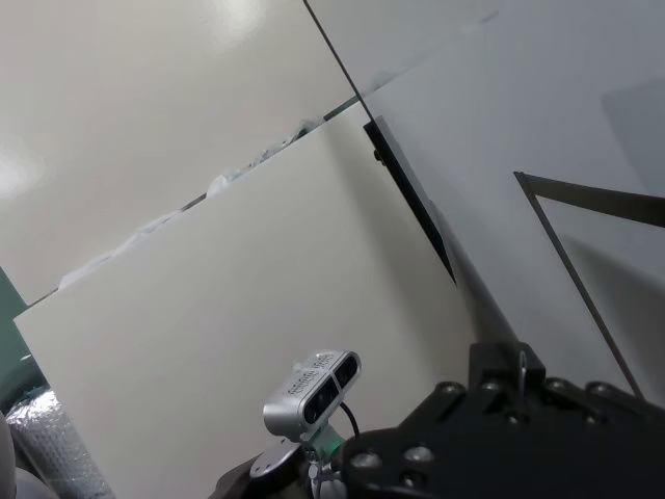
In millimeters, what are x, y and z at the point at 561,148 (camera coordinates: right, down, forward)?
(111, -56, 321)

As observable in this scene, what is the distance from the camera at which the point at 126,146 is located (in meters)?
1.169

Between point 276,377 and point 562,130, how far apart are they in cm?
84.3

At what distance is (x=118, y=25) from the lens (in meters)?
1.146

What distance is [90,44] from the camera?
3.776 feet

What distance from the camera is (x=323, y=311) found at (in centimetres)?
106.8

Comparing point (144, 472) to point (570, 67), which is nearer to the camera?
point (570, 67)

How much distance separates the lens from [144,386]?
3.563ft

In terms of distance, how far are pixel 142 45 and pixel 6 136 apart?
0.307 m

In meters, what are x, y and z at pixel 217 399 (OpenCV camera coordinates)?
(-0.213, 0.244, 1.084)

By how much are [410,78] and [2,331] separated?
1.031 m

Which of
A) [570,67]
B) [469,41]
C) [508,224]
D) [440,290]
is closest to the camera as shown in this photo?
[570,67]

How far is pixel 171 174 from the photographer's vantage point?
1172 mm

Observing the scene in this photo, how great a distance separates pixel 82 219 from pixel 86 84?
0.811ft

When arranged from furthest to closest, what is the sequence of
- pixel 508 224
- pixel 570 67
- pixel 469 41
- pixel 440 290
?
pixel 440 290
pixel 508 224
pixel 469 41
pixel 570 67

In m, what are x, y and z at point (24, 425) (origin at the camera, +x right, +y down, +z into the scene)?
(-0.559, 0.295, 1.118)

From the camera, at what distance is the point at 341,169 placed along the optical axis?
104.6 cm

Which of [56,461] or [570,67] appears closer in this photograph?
[570,67]

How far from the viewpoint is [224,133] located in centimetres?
116.2

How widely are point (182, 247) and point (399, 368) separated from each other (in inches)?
16.62

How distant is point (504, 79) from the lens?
34.0 centimetres

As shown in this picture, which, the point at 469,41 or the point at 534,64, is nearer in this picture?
the point at 534,64

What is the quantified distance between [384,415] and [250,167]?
481mm
